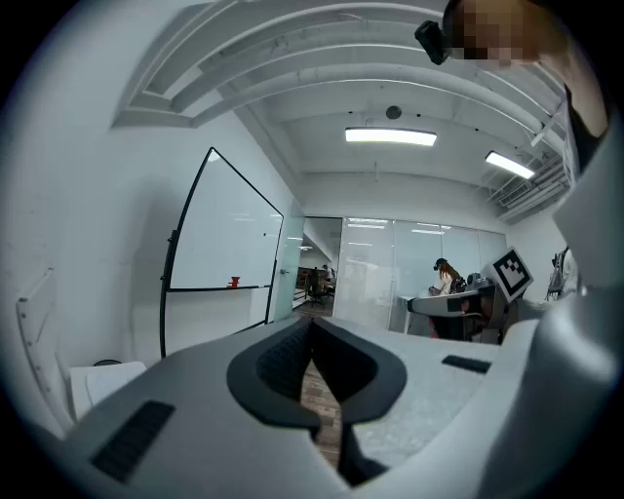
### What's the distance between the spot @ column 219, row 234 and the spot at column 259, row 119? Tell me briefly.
The distance is about 6.4 ft.

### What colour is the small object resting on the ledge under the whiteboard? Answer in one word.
Red

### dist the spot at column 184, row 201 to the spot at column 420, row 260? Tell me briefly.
About 12.1 ft.

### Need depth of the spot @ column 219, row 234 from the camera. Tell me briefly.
3.1 ft, roughly.

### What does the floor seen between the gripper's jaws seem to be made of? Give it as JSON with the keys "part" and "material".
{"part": "floor", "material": "wood or wood-look planks"}

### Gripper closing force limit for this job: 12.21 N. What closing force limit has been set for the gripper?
12.21 N

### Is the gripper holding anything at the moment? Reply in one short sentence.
No, the gripper's jaws are empty.

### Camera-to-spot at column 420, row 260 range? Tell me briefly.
The depth is 8.5 ft.

